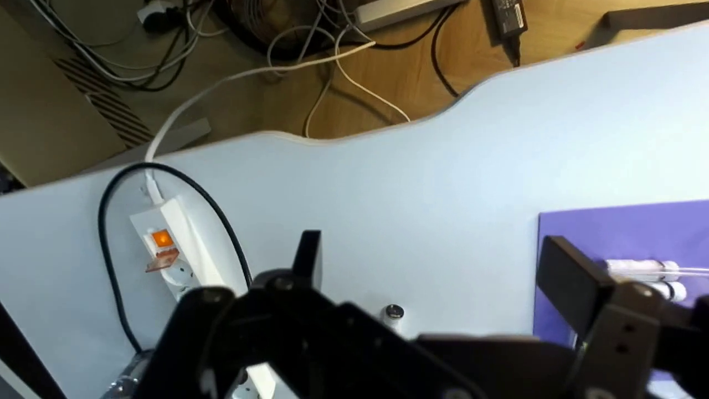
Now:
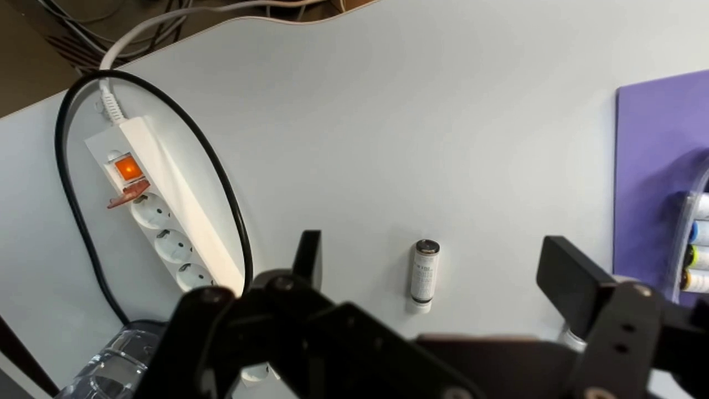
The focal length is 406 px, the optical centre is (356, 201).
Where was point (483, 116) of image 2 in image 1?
[442, 220]
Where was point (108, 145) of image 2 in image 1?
[149, 222]
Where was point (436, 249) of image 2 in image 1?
[401, 314]
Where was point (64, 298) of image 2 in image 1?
[87, 329]
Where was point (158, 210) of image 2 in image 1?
[181, 269]
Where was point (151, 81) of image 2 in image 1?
[185, 172]
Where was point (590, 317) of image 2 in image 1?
on the gripper
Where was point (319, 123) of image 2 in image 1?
[317, 214]
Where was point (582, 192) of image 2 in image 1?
[513, 279]
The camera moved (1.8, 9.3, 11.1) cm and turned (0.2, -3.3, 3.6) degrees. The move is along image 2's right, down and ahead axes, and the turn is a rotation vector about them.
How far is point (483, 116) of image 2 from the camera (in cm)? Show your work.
Match in image 1: (442, 220)
Lens distortion: small
Corrected for the turn = (442, 220) rotated by (-0.2, 3.3, -3.6) degrees = (468, 215)
Disparity in y = 215 − 116 = 99 px
Pixels from centre = 215 − 201 = 14 px
Depth = (focal length × move down − pixels from centre × move ahead) / disparity = (406 × 9.3 − 14 × 11.1) / 99 = (3775.8 − 155.4) / 99 = 3620.4 / 99 = 36.6 cm
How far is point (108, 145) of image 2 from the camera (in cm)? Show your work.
Match in image 1: (149, 222)
Lens distortion: small
Corrected for the turn = (149, 222) rotated by (-0.2, 3.3, -3.6) degrees = (179, 235)
Disparity in y = 235 − 145 = 90 px
Pixels from centre = 235 − 201 = 34 px
Depth = (focal length × move down − pixels from centre × move ahead) / disparity = (406 × 9.3 − 34 × 11.1) / 90 = (3775.8 − 377.4) / 90 = 3398.4 / 90 = 37.8 cm
